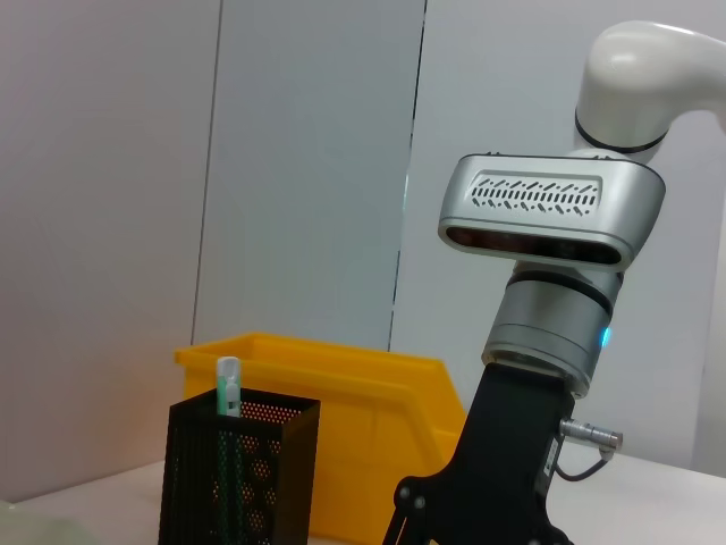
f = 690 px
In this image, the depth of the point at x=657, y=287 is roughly 84.5 cm.
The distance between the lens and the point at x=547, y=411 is 32.9 cm.
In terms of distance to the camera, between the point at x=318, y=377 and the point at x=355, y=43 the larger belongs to the point at x=355, y=43.
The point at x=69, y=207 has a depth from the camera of 52.7 cm.
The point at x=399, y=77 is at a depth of 93.7 cm.
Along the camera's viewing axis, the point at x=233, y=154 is 67.5 cm out.
